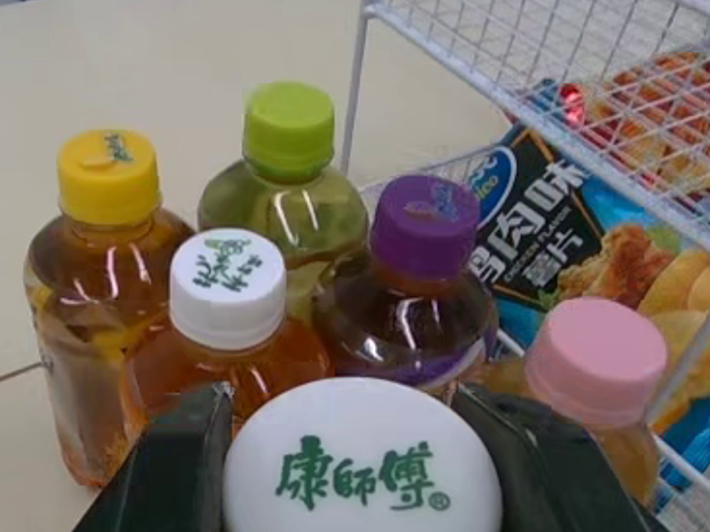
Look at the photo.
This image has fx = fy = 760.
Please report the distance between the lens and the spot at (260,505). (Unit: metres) 0.077
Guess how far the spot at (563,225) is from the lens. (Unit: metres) 0.316
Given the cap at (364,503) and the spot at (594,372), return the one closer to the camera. cap at (364,503)
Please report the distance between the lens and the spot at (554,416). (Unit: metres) 0.084
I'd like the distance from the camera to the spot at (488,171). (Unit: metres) 0.353
